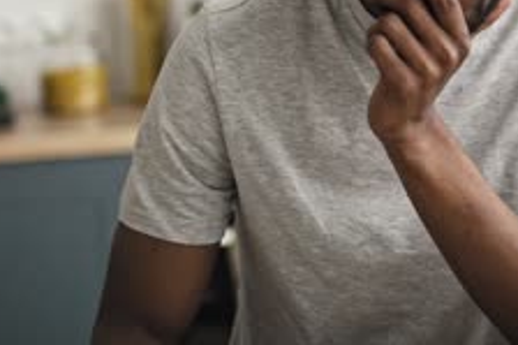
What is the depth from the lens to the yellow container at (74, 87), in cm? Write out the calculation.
Opposite edges: (42, 90), (107, 90)
Physical size across the view ≈ 14.2 cm
Apparent size = 107 - 42 = 65 px
Focal length ≈ 1450 px
Depth = focal length * physical size / apparent size = 1450 * 14.2 / 65 = 316.8 cm
